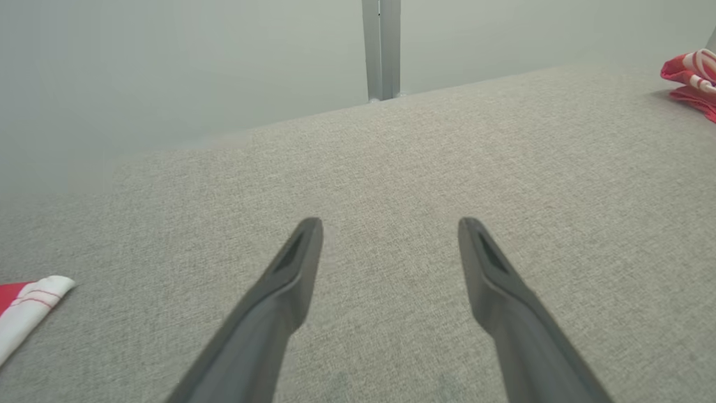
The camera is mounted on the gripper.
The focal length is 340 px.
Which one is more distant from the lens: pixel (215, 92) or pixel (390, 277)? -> pixel (215, 92)
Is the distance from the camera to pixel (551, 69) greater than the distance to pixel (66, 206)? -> yes
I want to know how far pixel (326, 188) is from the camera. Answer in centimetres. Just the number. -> 25.4
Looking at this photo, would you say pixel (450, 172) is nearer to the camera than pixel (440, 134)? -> yes
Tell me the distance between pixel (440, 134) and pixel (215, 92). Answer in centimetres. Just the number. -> 45.5
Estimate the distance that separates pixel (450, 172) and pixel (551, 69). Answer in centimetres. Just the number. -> 32.6
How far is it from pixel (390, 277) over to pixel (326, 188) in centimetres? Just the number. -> 9.3
